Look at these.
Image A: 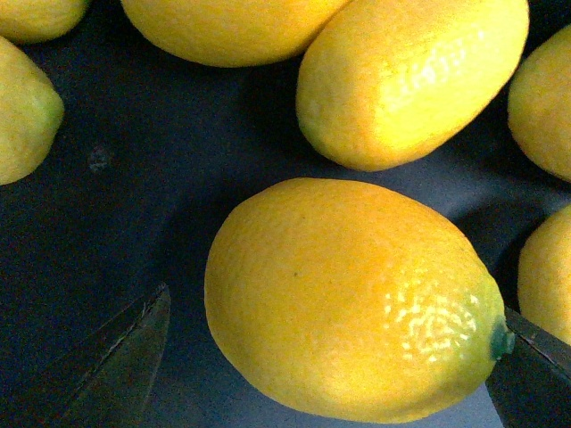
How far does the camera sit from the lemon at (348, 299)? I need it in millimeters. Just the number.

75

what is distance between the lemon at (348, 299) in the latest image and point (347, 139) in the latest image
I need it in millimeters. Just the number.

46

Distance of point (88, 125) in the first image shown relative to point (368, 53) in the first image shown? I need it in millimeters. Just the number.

115

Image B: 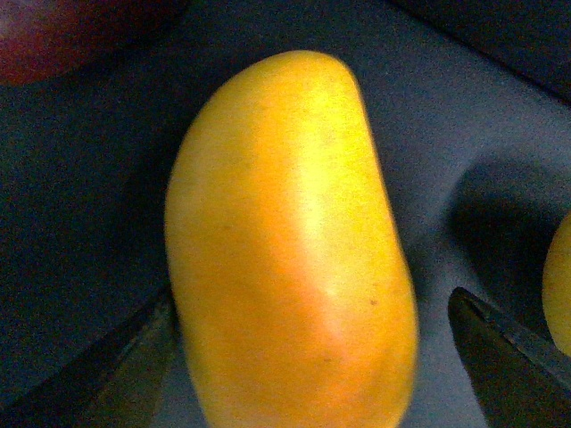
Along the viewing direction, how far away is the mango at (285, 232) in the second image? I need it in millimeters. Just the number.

70

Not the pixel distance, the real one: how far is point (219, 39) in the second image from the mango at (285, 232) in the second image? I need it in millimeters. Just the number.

83

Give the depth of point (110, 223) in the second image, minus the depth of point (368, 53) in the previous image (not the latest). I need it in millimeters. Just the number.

33

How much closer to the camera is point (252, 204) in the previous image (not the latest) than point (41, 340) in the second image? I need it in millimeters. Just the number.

27

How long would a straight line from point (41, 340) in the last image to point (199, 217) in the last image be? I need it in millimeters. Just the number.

99

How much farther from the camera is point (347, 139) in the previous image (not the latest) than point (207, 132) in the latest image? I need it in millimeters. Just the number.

21

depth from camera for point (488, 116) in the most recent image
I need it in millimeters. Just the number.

114

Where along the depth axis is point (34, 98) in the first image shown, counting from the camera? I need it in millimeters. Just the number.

117

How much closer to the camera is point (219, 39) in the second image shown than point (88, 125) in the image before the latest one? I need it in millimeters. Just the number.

26

